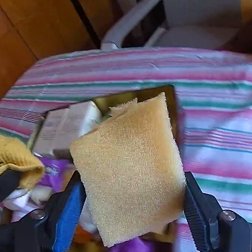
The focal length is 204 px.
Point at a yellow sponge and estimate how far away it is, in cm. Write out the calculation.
Position in the image: (129, 164)
Opposite edges: (83, 182), (180, 158)
Apparent span = √((180 − 83)² + (182 − 158)²) = 100 px
Physical span ≈ 5.6 cm
Depth = focal length × physical span ÷ apparent span = 204 × 5.6 ÷ 100 = 11.4 cm
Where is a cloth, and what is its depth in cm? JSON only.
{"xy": [4, 158], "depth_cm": 15.4}
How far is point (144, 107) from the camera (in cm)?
11.3
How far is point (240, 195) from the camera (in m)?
0.22
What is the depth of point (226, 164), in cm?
25.0
